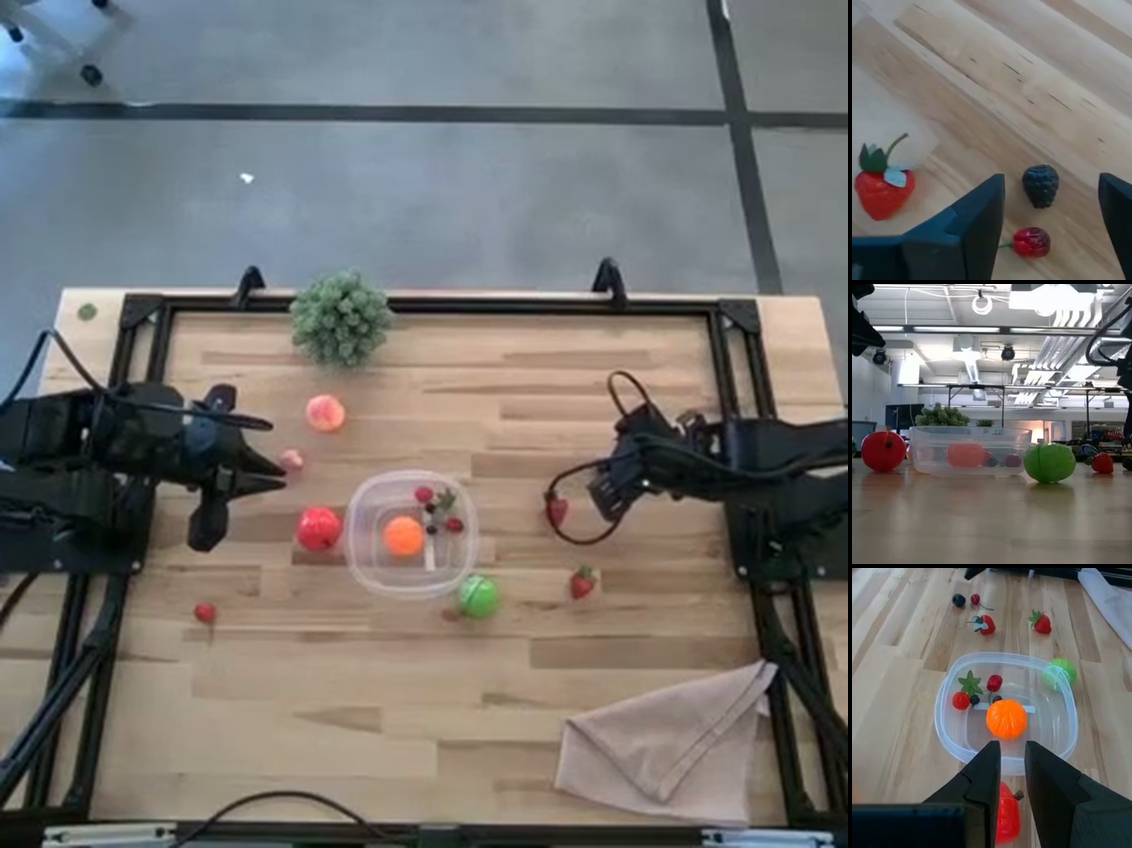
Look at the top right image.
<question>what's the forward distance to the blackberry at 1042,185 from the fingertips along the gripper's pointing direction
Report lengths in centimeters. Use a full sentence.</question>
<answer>Counting only the direction the gripper points, the blackberry at 1042,185 is ahead of the jaw tips by 3.9 cm.</answer>
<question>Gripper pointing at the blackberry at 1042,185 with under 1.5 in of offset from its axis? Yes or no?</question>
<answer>yes</answer>
